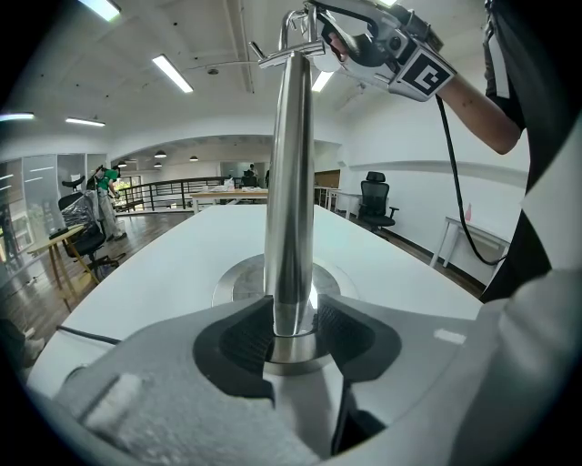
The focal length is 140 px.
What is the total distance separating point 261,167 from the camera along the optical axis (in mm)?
4782

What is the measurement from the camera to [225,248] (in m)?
0.279

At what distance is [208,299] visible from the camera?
0.485ft

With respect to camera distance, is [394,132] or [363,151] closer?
[394,132]

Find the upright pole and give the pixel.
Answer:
[289,183]

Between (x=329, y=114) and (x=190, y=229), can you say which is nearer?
(x=190, y=229)

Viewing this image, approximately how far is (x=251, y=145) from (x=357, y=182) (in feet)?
12.412

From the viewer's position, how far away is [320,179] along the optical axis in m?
5.706

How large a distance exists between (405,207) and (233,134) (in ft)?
14.492

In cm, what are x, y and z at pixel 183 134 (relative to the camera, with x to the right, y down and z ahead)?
(-311.5, -268.6, 279.5)

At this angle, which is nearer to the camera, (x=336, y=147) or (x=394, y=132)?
(x=394, y=132)

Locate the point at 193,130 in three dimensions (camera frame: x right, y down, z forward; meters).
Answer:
(-2.788, -2.747, 2.830)

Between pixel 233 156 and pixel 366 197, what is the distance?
454.2cm

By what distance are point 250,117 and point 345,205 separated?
12.261 feet

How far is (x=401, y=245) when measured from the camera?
2124 millimetres

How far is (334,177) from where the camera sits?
4698 mm

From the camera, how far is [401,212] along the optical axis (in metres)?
2.251

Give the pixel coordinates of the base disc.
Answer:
(238, 283)

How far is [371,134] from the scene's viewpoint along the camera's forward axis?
2.607m
